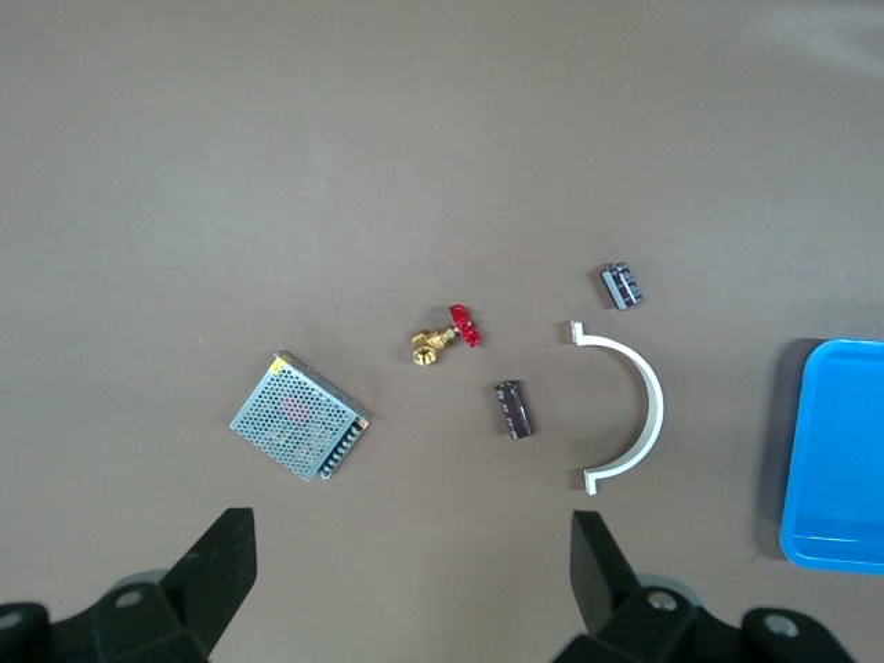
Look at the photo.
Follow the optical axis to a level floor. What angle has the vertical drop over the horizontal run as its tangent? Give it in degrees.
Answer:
84 deg.
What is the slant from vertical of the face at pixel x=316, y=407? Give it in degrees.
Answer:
82 deg.
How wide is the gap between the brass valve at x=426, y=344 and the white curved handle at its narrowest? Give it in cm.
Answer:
10.3 cm.
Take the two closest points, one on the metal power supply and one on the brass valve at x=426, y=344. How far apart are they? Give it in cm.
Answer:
7.8 cm.
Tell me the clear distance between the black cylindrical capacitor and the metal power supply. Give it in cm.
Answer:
14.3 cm.
